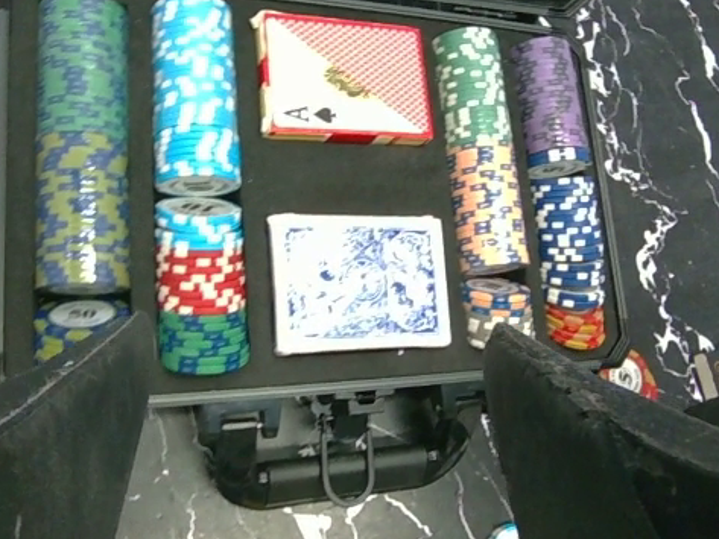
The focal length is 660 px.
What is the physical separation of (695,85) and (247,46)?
1.227 feet

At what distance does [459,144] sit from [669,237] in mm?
217

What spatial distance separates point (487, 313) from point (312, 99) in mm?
140

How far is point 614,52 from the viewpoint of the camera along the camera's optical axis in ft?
1.624

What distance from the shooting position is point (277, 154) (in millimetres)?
322

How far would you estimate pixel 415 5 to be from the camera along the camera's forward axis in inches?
14.61

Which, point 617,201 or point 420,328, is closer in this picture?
point 420,328

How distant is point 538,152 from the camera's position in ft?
1.229

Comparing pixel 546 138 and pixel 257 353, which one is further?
pixel 546 138

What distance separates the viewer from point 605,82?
486mm

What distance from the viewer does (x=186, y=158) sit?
0.288 metres

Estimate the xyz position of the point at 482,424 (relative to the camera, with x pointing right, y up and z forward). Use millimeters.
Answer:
(73, -92, 399)

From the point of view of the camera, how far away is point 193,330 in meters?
0.280

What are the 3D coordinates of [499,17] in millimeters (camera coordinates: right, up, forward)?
(83, 151, 392)

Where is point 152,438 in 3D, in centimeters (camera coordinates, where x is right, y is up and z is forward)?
(-10.5, -8.5, 32.7)

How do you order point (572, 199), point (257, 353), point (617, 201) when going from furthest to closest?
point (617, 201) → point (572, 199) → point (257, 353)

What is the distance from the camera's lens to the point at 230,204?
315 millimetres

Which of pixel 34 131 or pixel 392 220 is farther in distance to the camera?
pixel 392 220

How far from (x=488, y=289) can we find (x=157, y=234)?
0.558ft

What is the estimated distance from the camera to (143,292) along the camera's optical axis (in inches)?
11.34

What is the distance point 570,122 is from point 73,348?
1.057ft

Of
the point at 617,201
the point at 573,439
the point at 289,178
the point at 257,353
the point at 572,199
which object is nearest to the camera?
the point at 573,439

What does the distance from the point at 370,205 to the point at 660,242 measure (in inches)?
9.94
